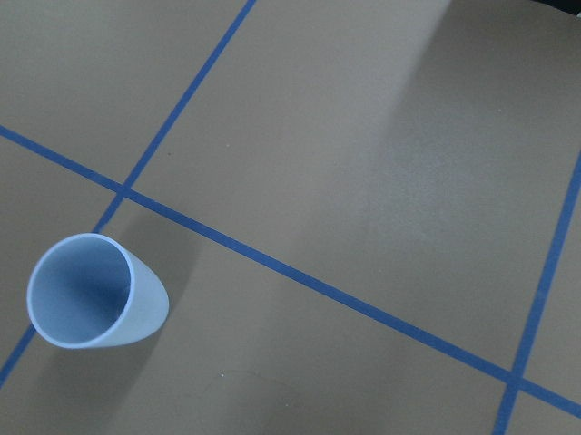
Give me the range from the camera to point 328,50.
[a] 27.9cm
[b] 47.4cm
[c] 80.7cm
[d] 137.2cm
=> [b] 47.4cm
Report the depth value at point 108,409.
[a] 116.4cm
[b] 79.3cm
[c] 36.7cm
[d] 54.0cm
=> [c] 36.7cm
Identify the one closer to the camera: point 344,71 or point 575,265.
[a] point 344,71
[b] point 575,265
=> [b] point 575,265
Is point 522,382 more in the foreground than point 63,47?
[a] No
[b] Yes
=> [b] Yes
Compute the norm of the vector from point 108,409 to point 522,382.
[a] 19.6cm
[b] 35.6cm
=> [b] 35.6cm
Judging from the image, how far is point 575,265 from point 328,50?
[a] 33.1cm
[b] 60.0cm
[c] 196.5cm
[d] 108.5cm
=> [a] 33.1cm
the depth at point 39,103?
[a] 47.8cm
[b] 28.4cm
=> [a] 47.8cm
